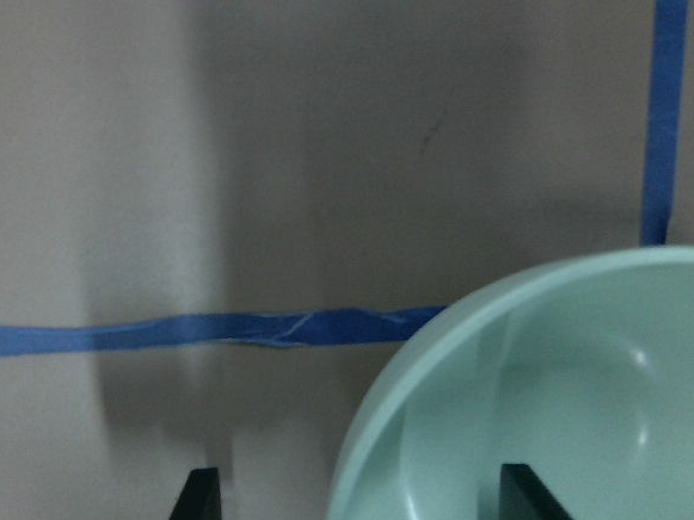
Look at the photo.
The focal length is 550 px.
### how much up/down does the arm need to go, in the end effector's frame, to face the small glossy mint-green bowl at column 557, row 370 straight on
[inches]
Offset is 1.3 inches up.

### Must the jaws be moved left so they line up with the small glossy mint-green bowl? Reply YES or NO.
NO

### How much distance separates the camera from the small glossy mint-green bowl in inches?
It's about 6.3 inches away.

